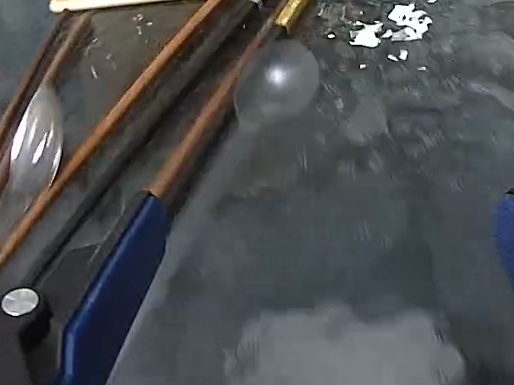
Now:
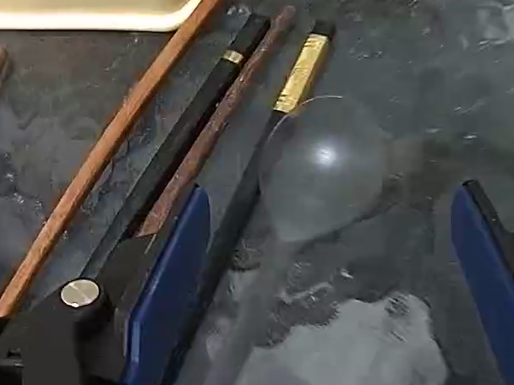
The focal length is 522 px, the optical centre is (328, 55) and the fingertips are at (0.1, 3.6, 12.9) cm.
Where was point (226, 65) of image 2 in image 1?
[249, 4]
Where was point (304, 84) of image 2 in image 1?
[297, 8]
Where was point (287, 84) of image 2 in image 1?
[285, 8]
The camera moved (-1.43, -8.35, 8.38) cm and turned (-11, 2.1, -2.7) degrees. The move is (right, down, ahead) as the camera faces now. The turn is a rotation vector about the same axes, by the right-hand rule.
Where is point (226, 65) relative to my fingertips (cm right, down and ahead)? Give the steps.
Same point in image 1: (249, 4)
Lens distortion: small
With the camera's turn undone = (249, 4) rotated by (11, -2.1, 2.7) degrees = (231, -105)
Parallax in y = -105 - 65 = -170 px
Pixels from centre = -105 - 55 = -160 px
Depth = (focal length · move down - pixels from centre · move ahead) / parallax = (522 · (-8.35) - (-160) · 8.38) / (-170) = (-4358.7 - (-1340.8)) / (-170) = -3017.9 / (-170) = 17.8 cm
Right of the camera = (x - centre x) · depth / focal length = (226 - 328) · 17.8 / 522 = -3.5 cm
Down from the camera = (y - centre y) · depth / focal length = (65 - 55) · 17.8 / 522 = 0.3 cm
From the fingertips = (right, down, depth) - fingertips = (-3.5, 0.3, 17.8) - (0.1, 3.6, 12.9) = (-3.6, -3.3, 4.9) cm
Is that point where the fingertips would close? no
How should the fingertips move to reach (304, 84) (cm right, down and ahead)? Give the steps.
Same point in image 1: (297, 8)
Lens distortion: small
With the camera's turn undone = (297, 8) rotated by (11, -2.1, 2.7) degrees = (281, -98)
Parallax in y = -98 - 84 = -182 px
Pixels from centre = -98 - 55 = -153 px
Depth = (focal length · move down - pixels from centre · move ahead) / parallax = (522 · (-8.35) - (-153) · 8.38) / (-182) = (-4358.7 - (-1282.14)) / (-182) = -3076.56 / (-182) = 16.9 cm
Right of the camera = (x - centre x) · depth / focal length = (304 - 328) · 16.9 / 522 = -0.8 cm
Down from the camera = (y - centre y) · depth / focal length = (84 - 55) · 16.9 / 522 = 0.9 cm
From the fingertips = (right, down, depth) - fingertips = (-0.8, 0.9, 16.9) - (0.1, 3.6, 12.9) = (-0.9, -2.7, 4.0) cm
Is that point where the fingertips would close? no
